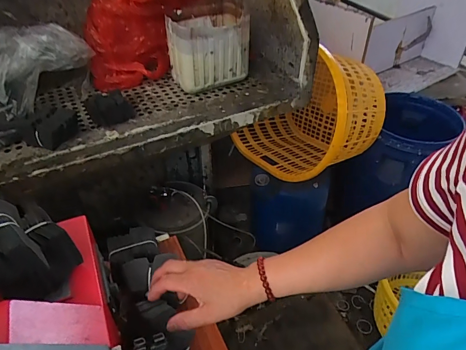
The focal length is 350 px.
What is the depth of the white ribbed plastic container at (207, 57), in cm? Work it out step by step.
Endpoints: (168, 53), (248, 53)
Actual size ≈ 21.8 cm
Size in pixels = 248 − 168 = 80 px
Distance from the camera = focal length × actual size ÷ size in pixels = 350 × 21.8 ÷ 80 = 95.4 cm
